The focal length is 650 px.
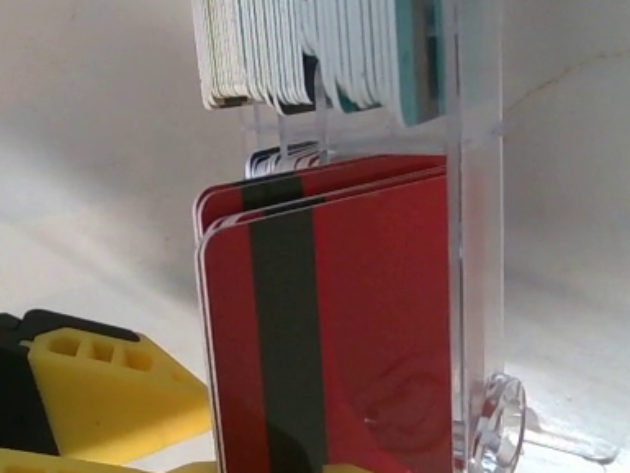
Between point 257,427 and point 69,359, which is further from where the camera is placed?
point 69,359

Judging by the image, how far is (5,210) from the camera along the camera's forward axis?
0.343m

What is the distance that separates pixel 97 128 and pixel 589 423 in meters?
0.221

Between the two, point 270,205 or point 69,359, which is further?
point 69,359

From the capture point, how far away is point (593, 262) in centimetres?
17.3

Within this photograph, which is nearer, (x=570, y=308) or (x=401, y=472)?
(x=401, y=472)

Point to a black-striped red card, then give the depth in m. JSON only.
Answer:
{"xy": [377, 295], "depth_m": 0.087}

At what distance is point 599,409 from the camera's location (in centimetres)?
18.0

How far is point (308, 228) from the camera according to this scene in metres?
0.080

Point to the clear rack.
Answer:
(478,115)

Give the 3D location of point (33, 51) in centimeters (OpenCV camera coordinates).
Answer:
(-13.2, -8.7, 29.4)

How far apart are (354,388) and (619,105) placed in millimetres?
112

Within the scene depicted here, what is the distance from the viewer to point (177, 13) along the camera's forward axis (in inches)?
9.29

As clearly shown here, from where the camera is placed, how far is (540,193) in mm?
177

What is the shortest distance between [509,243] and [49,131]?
0.727 ft

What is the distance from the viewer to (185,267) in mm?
265

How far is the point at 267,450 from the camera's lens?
3.28 inches

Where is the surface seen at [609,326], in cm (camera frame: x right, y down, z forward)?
(7.7, 2.4, 17.4)

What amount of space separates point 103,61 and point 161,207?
0.217 feet
